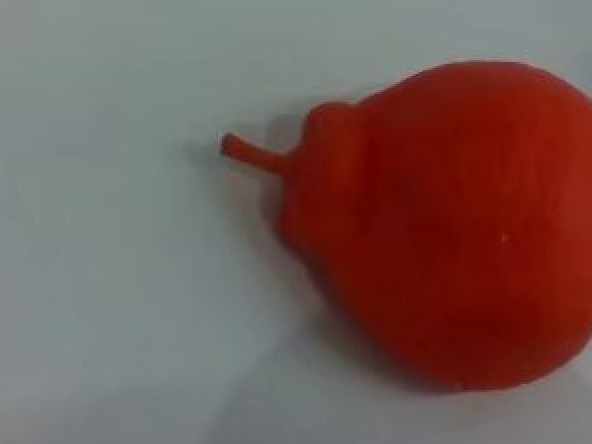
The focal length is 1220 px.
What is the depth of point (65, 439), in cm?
26.8
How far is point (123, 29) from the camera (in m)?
0.330
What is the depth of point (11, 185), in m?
0.293
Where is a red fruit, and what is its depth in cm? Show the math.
Position in the image: (457, 201)
Endpoints: (399, 84), (498, 386)
Size in pixels = √((498 - 399)² + (386 - 84)²) = 318 px
Physical size ≈ 7.9 cm
Depth = focal length · physical size / size in pixels = 1220 · 7.9 / 318 = 30.3 cm
